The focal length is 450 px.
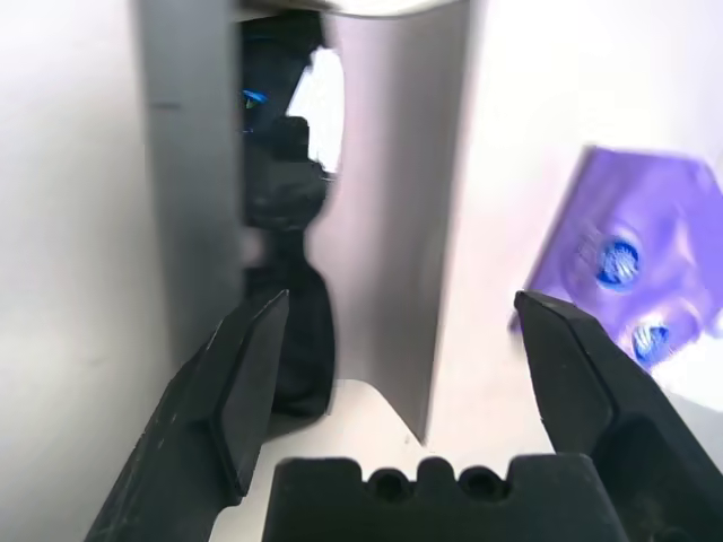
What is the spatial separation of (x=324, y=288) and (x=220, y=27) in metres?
0.096

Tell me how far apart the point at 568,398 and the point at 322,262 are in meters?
0.113

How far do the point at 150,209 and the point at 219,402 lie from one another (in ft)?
0.298

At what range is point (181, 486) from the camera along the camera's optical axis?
0.072m

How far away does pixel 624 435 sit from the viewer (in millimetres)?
77

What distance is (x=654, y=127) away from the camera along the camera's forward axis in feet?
0.968

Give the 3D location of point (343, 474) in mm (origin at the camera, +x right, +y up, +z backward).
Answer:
(-2, -28, -62)

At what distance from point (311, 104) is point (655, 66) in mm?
243

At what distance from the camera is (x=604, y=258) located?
236mm

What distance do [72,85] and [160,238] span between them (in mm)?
51

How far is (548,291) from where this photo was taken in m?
0.257

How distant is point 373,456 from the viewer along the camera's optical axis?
0.244 m

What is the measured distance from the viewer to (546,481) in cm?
6.0

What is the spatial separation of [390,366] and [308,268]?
0.063 m

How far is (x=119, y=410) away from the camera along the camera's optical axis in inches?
6.33

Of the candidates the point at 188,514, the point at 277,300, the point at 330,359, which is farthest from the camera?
the point at 330,359

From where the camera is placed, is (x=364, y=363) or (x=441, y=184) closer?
(x=441, y=184)

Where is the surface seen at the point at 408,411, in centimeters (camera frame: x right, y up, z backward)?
(2.3, -6.1, -19.3)

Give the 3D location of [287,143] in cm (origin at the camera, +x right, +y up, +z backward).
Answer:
(-2.3, 4.3, -15.2)

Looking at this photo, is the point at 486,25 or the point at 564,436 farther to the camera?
the point at 486,25

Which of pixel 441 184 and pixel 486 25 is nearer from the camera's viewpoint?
pixel 441 184

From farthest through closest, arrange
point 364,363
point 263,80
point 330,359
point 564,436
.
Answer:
point 364,363 → point 330,359 → point 263,80 → point 564,436

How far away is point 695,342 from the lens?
0.769 feet
